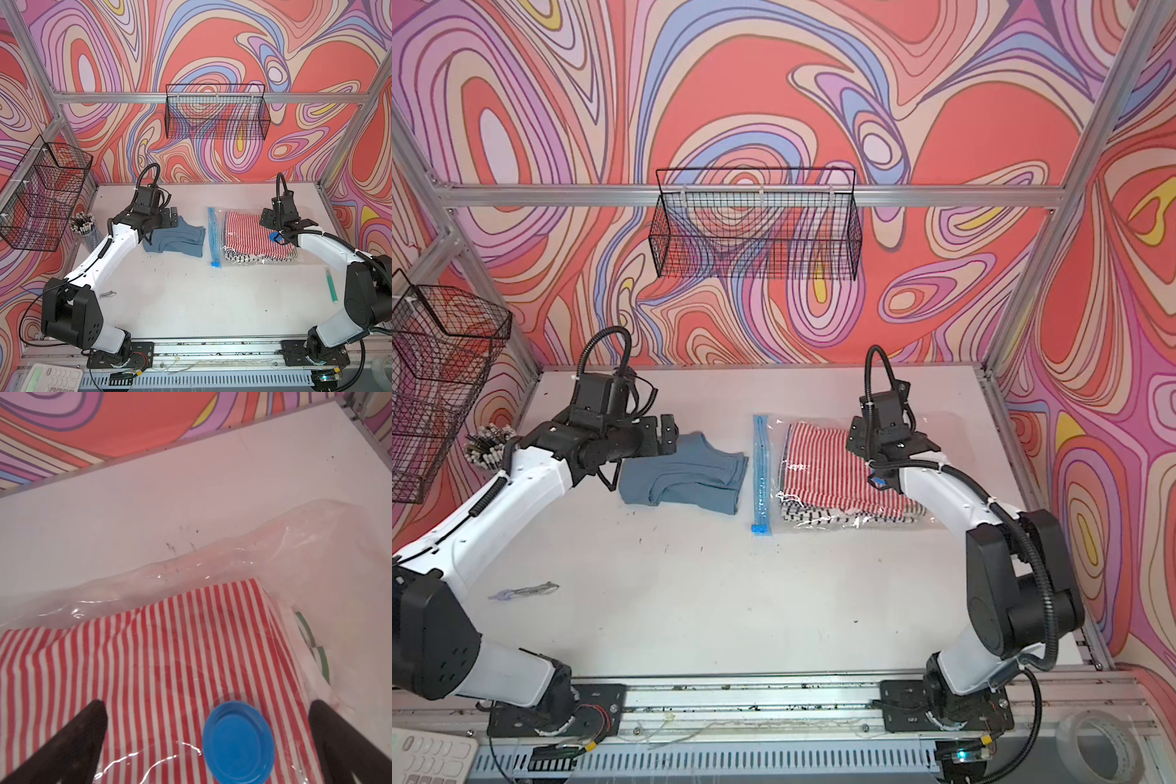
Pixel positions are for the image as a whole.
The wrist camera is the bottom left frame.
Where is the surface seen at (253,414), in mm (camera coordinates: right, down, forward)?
(95, -266, 357)

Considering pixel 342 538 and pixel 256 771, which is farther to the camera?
pixel 342 538

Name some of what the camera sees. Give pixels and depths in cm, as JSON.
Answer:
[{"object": "vacuum bag", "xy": [344, 561], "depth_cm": 24.9}]

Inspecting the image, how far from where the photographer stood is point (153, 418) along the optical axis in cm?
33.0

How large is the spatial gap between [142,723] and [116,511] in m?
0.246

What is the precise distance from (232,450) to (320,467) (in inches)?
5.16

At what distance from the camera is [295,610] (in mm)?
234

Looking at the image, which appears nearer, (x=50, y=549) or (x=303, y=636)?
(x=303, y=636)

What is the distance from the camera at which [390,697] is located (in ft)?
0.644

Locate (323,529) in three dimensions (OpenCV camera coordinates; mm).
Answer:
(160, -68, 267)

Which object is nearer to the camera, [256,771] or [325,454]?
[256,771]

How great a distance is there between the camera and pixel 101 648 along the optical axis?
0.220 metres

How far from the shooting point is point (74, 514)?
0.314 metres

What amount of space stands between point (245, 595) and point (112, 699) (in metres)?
0.152

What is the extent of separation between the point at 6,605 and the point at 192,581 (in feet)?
0.724

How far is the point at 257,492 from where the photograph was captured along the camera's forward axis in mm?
297

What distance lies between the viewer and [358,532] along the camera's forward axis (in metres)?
0.262

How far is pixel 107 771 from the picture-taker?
0.183 metres
